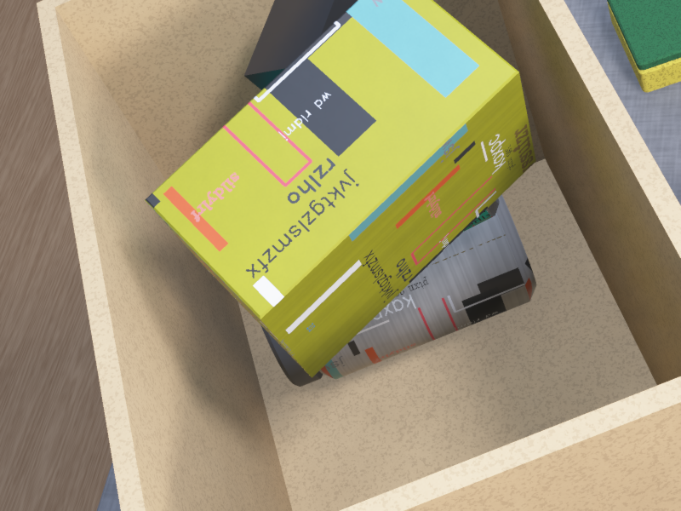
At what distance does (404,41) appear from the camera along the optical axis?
497mm

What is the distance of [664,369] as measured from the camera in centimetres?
59.6

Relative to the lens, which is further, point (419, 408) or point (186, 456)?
point (419, 408)

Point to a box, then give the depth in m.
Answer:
(351, 172), 0.483 m

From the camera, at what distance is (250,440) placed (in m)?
0.641

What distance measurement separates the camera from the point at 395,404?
27.17 inches

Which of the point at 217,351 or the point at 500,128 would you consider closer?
the point at 500,128

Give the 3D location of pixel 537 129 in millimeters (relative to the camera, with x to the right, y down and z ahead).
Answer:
(103, -66, 726)

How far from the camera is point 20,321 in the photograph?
1695mm

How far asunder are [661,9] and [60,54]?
0.347m

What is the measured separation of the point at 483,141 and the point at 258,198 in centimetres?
8.5

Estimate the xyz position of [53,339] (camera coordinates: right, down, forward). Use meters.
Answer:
(-0.344, 0.100, 1.661)

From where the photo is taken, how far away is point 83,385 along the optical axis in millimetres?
1605

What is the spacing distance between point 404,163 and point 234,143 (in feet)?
0.206

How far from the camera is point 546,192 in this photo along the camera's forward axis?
0.739 m

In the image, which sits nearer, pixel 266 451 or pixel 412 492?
pixel 412 492

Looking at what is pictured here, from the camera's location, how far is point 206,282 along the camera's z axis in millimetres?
691

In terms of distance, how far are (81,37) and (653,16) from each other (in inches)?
12.66
